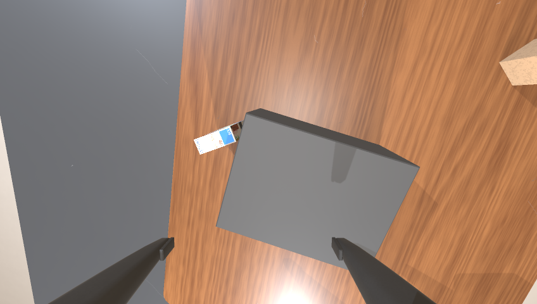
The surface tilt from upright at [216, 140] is 90°.
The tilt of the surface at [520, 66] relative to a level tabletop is 90°.
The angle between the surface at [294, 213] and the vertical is 90°.
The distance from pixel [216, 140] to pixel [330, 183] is 9.1 cm.
